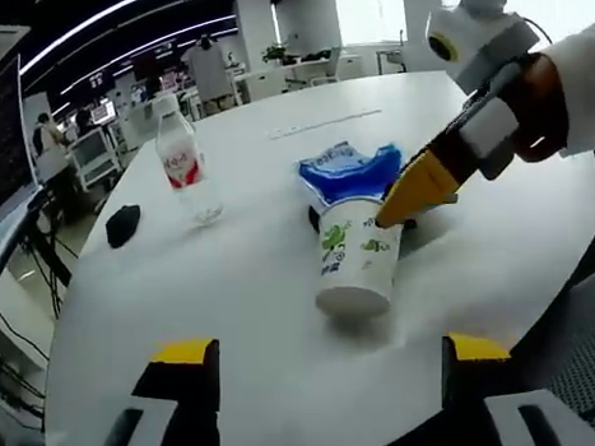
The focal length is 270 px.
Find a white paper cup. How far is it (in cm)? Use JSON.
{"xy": [358, 250], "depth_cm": 18.3}
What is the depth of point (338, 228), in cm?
20.2
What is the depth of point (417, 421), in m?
0.131
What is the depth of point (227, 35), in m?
4.584
